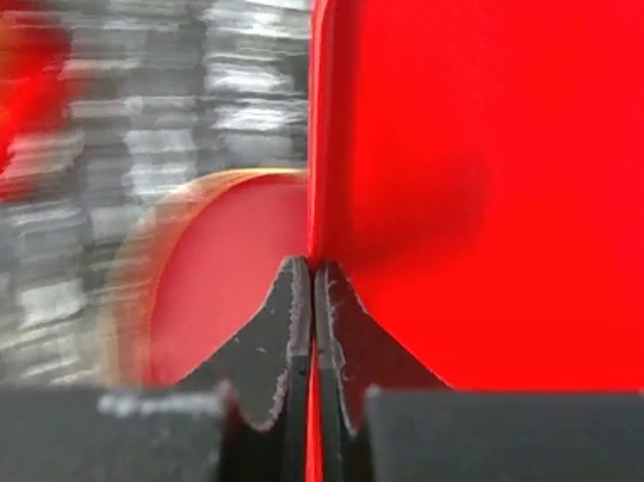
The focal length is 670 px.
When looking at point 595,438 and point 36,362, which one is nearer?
point 595,438

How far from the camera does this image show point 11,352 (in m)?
0.69

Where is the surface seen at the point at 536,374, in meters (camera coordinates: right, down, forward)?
(0.050, 0.031, 0.158)

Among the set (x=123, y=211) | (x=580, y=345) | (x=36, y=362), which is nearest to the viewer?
(x=580, y=345)

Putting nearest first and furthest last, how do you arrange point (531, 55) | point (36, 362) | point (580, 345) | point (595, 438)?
point (595, 438) < point (531, 55) < point (580, 345) < point (36, 362)

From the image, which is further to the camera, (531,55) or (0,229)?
(0,229)

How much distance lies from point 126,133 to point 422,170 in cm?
50.0

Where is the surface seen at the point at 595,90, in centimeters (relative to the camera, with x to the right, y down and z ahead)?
(5.4, -2.9, 12.8)

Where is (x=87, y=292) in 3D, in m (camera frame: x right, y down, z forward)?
(-0.219, 0.048, 0.625)

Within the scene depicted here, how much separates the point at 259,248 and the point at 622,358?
37.8 centimetres

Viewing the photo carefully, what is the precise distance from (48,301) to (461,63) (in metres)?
0.61

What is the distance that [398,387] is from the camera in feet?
0.26

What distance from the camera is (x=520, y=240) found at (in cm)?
13.9

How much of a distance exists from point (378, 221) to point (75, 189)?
548mm

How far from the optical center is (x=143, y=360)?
56.6 centimetres

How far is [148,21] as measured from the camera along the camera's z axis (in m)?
0.56

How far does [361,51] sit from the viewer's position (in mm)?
122

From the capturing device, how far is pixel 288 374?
8.4 cm

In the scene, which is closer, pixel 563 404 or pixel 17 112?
pixel 563 404

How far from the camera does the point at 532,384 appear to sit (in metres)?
0.16

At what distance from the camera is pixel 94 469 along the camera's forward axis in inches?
1.27

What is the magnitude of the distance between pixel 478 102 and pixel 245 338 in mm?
65

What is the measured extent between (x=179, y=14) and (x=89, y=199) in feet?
0.63
